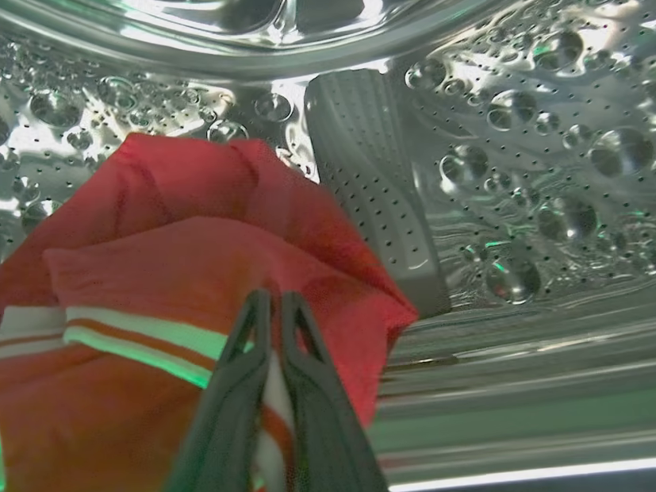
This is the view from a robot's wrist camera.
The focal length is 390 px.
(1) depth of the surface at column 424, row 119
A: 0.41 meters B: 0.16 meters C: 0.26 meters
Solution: C: 0.26 meters
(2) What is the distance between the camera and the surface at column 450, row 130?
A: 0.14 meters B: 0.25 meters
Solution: B: 0.25 meters
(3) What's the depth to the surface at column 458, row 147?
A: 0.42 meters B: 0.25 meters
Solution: B: 0.25 meters
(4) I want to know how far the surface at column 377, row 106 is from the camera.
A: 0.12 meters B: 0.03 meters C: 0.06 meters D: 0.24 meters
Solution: D: 0.24 meters
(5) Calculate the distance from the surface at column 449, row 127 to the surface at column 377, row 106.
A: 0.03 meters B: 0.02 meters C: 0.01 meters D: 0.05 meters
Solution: D: 0.05 meters
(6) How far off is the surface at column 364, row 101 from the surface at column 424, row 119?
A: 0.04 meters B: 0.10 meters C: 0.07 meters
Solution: A: 0.04 meters
